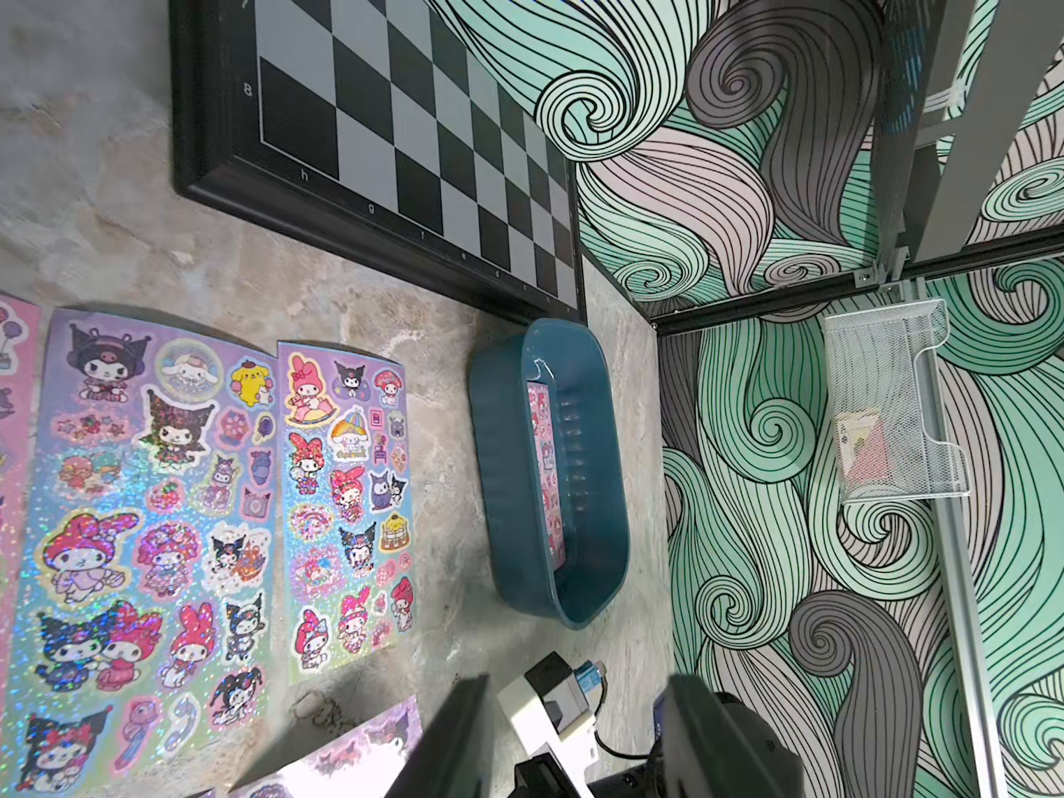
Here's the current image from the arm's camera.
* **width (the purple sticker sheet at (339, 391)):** 8 cm.
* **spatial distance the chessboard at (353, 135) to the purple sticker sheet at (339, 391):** 14 cm.
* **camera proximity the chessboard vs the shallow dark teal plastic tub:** The chessboard.
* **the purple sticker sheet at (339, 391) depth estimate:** 28 cm.
